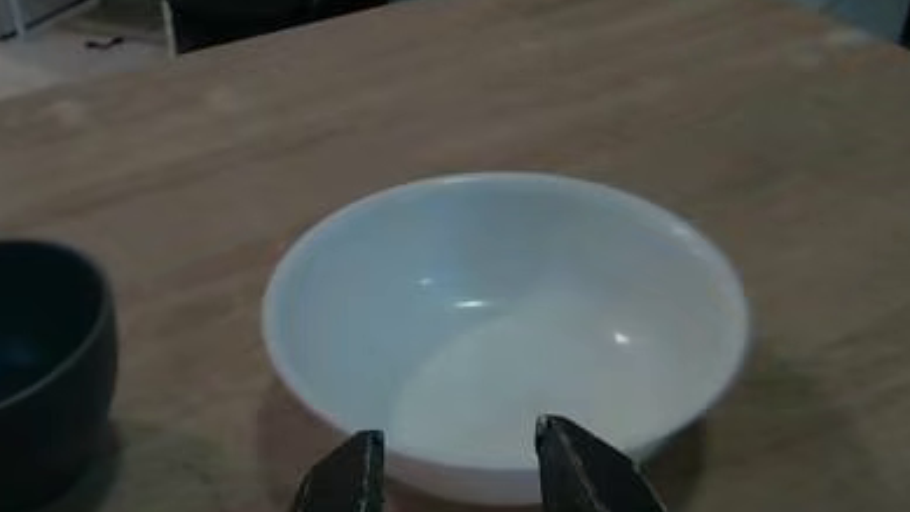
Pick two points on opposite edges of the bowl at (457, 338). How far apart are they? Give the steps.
Real size ≈ 15.1 cm
Endpoints: (265, 338), (747, 338)
Size in the image = 747 − 265 = 482 px
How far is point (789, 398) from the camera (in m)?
0.335
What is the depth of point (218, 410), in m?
0.349
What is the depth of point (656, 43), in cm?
57.7
